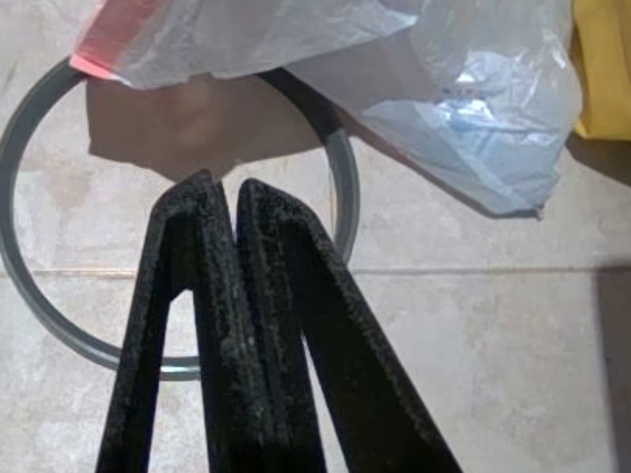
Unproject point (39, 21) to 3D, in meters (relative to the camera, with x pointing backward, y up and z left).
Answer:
(-0.728, 0.161, 0.206)

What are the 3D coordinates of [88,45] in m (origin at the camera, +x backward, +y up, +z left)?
(-0.567, 0.110, 0.132)

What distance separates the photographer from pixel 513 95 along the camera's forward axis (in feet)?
2.224

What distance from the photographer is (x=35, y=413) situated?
2.127 ft

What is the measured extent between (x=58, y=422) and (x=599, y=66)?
429 millimetres

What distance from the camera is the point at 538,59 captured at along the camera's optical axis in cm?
69.0

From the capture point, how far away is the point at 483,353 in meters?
0.703

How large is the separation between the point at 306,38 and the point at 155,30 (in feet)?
0.308

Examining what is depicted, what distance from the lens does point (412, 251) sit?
715mm

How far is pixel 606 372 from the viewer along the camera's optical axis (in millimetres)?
712

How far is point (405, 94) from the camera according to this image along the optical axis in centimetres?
67.1

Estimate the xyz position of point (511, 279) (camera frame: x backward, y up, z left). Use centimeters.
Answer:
(-72.0, -3.0, -13.1)

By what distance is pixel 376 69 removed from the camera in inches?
25.47

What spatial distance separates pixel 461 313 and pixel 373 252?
7.3 centimetres

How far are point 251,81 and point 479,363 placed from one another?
25.5 centimetres

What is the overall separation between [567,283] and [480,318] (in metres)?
0.067

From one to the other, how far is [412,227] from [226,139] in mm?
145

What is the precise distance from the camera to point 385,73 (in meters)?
0.654
